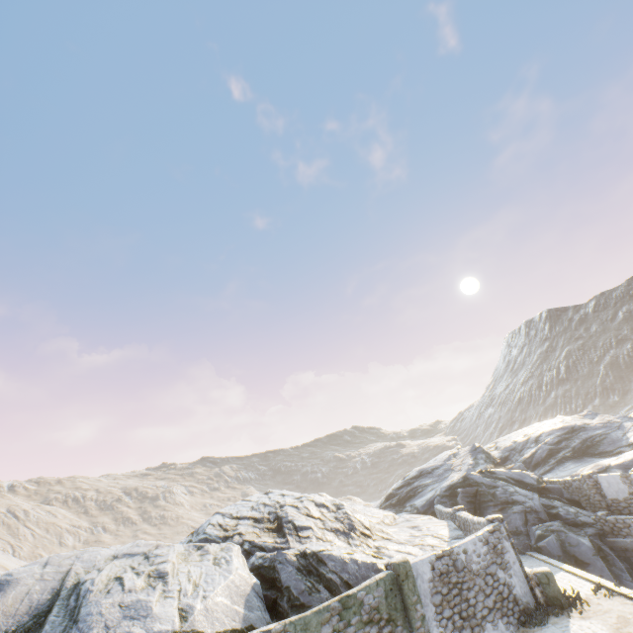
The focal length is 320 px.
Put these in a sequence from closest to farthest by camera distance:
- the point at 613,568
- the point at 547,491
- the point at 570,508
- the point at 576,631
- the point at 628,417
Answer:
the point at 576,631 → the point at 613,568 → the point at 570,508 → the point at 547,491 → the point at 628,417

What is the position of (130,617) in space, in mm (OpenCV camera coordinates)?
(-5233, 8453, 8883)

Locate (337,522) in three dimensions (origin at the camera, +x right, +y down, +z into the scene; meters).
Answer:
(1.25, 12.14, 18.62)

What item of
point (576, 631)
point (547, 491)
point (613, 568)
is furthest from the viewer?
point (547, 491)

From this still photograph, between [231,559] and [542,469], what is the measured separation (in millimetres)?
27805

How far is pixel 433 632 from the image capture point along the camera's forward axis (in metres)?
10.1

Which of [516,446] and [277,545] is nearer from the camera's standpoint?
[277,545]

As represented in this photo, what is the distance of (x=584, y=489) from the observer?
20.4 meters

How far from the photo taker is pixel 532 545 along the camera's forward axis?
18.7 m

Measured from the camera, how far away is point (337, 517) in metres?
19.3

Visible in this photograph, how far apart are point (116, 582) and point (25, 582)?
352 centimetres

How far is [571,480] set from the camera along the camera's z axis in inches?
841

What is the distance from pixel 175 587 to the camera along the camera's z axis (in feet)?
33.5

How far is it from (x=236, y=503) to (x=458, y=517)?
1405 centimetres

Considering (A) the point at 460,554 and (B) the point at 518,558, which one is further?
(B) the point at 518,558

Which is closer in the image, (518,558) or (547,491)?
(518,558)

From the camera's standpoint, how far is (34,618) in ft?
31.6

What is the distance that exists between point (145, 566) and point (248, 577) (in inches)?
147

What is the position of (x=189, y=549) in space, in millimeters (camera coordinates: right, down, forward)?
(-5252, 9625, 13078)

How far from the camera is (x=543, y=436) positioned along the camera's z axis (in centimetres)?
3150

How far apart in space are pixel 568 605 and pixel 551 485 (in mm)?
11866

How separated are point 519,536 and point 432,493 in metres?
8.30

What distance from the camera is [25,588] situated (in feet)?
34.9
